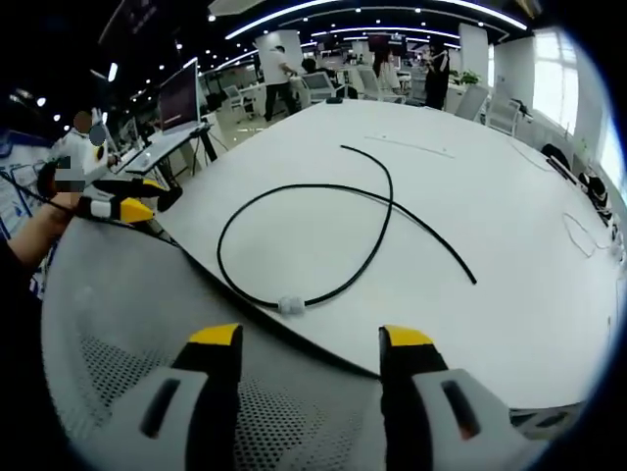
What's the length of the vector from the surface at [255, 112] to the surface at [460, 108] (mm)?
4310 mm

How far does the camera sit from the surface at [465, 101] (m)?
0.90 m

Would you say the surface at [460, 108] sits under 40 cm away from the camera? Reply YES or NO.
NO

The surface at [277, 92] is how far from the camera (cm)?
315 cm

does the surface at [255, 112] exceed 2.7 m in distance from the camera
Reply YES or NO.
YES

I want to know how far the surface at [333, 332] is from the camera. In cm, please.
23 cm

